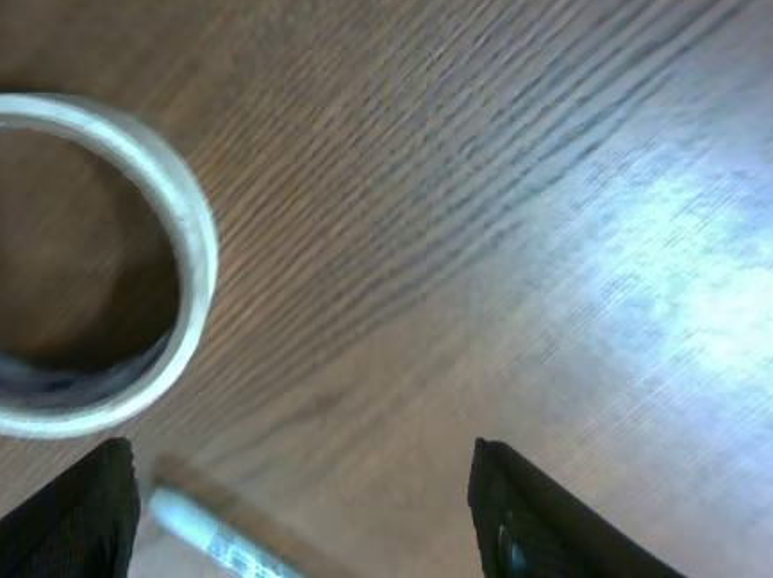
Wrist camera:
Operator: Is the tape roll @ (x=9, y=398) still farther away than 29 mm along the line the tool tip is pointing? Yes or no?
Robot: yes
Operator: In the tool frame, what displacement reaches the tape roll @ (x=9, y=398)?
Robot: left by 0.083 m / down by 0.031 m / forward by 0.056 m
